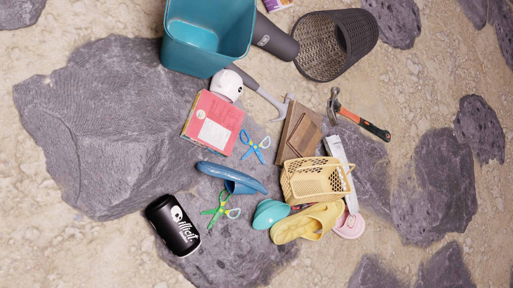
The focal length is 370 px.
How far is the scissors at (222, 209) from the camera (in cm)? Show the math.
Opposite edges: (207, 228), (240, 209)
True span across the view ≈ 10.7 cm
Span in the image = √((240 − 207)² + (228 − 209)²) = 38 px
Depth = focal length × true span / span in the image = 370 × 10.7 / 38 = 104.2 cm
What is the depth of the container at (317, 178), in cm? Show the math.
Opposite edges: (280, 176), (355, 167)
True span across the view ≈ 21.6 cm
Span in the image = √((355 − 280)² + (176 − 167)²) = 76 px
Depth = focal length × true span / span in the image = 370 × 21.6 / 76 = 105.2 cm
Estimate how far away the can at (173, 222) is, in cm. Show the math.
Opposite edges: (155, 199), (192, 253)
True span across the view ≈ 16.0 cm
Span in the image = √((192 − 155)² + (253 − 199)²) = 65 px
Depth = focal length × true span / span in the image = 370 × 16.0 / 65 = 91.1 cm
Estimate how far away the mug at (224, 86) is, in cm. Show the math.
Opposite edges: (212, 75), (242, 93)
True span across the view ≈ 9.3 cm
Span in the image = √((242 − 212)² + (93 − 75)²) = 35 px
Depth = focal length × true span / span in the image = 370 × 9.3 / 35 = 98.3 cm
